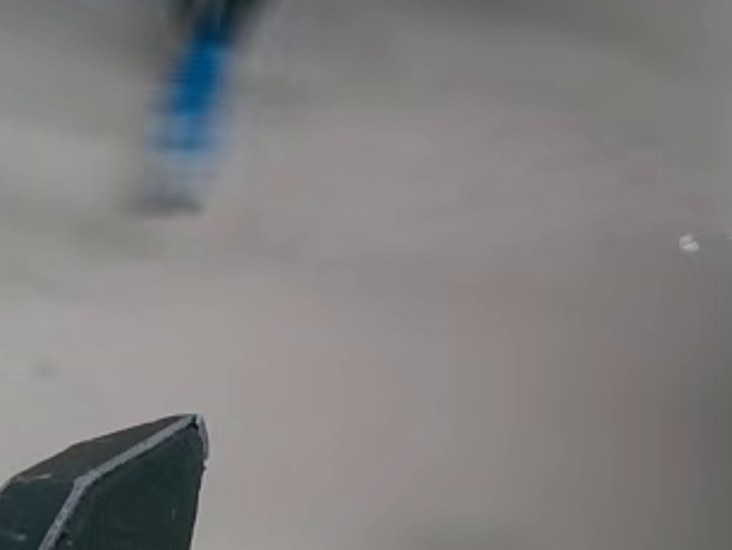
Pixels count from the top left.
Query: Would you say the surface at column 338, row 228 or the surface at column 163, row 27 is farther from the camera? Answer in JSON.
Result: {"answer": "surface at column 163, row 27"}
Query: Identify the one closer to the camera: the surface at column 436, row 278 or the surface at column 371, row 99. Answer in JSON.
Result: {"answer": "surface at column 436, row 278"}
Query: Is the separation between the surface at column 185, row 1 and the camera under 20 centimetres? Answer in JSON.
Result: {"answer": false}
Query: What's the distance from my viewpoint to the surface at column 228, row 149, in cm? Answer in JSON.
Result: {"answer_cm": 21.8}
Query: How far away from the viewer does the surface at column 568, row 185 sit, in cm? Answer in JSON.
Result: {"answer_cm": 22.6}
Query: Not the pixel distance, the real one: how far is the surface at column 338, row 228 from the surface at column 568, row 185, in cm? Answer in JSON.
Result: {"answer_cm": 5.8}
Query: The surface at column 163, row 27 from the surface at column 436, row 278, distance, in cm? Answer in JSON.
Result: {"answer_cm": 9.5}
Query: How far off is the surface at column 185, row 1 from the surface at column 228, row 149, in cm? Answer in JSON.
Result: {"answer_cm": 5.0}
